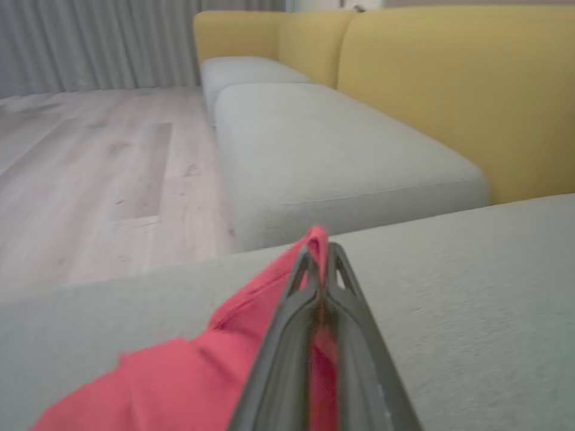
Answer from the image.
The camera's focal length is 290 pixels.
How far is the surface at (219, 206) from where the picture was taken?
115.5 centimetres
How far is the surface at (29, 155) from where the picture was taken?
160.5 centimetres
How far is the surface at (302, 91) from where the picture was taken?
118.7 centimetres
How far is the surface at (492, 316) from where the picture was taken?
24.1 centimetres
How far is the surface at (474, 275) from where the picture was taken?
28.9 centimetres
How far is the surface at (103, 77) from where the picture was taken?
298.0 centimetres
